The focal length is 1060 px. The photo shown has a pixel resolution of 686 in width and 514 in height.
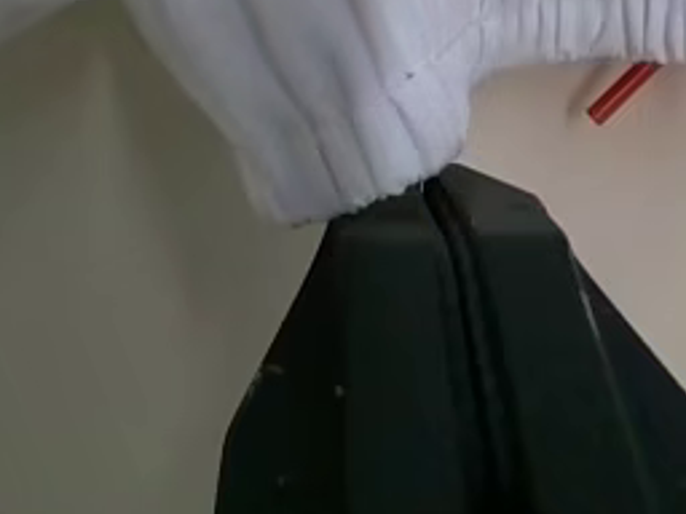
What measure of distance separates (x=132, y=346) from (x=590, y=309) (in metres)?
0.047

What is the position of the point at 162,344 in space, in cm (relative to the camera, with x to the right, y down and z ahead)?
(-1.7, 0.8, 10.3)

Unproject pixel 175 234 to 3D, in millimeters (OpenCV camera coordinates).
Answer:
(-16, -2, 99)

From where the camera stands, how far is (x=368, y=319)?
0.226ft

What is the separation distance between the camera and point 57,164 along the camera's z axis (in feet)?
0.294

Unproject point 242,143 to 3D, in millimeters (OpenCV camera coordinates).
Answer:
(-8, -9, 79)

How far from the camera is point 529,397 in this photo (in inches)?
2.53

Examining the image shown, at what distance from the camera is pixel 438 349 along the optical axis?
0.223ft

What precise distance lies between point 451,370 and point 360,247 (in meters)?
0.010

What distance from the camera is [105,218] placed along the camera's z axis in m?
0.094

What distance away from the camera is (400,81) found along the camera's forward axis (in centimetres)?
7.8

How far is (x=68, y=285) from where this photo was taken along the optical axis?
95mm

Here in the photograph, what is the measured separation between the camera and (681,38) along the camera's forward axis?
0.325 feet

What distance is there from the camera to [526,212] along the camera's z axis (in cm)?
7.5
